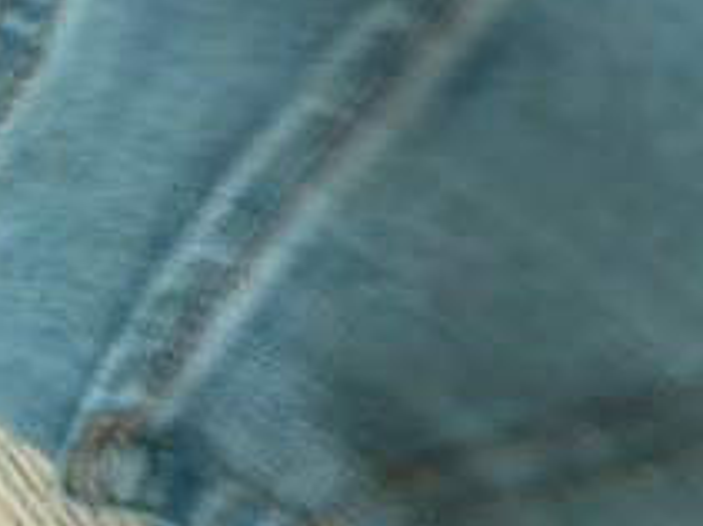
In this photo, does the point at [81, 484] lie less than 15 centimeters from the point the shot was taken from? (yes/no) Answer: No
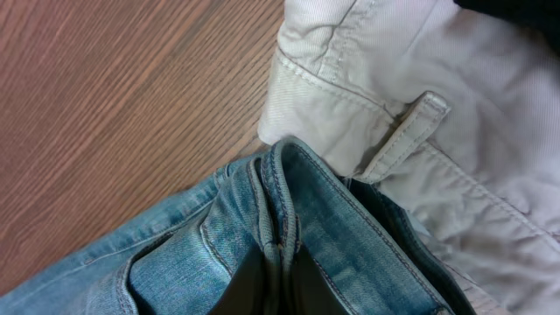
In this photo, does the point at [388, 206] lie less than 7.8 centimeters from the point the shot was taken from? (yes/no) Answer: No
